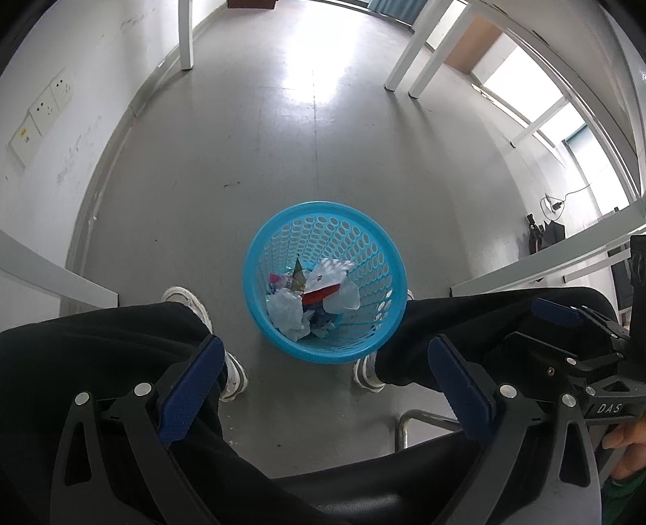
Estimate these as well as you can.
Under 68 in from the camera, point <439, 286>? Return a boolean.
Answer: True
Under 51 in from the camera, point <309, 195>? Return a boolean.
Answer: True
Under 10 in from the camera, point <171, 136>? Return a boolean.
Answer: False
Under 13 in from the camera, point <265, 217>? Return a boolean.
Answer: False
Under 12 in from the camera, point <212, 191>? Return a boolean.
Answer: False
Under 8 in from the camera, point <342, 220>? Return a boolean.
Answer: False
